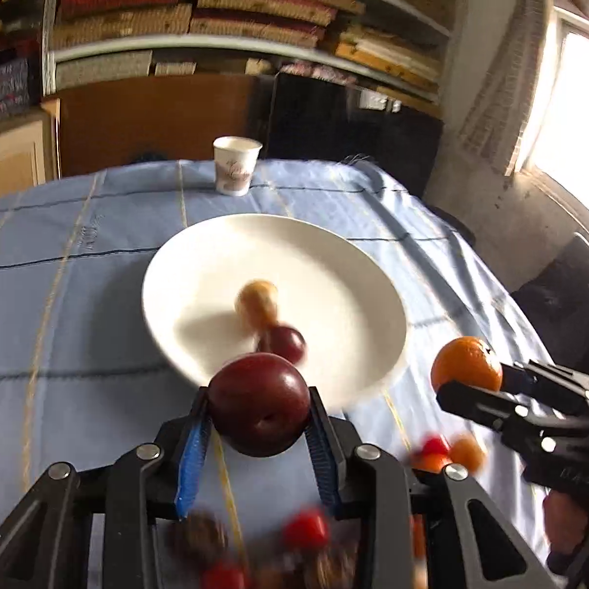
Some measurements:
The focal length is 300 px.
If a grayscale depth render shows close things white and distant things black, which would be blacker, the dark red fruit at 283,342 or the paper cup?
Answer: the paper cup
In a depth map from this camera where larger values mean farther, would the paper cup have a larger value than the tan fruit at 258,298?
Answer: yes
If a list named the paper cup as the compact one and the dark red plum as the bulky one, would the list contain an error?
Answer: yes
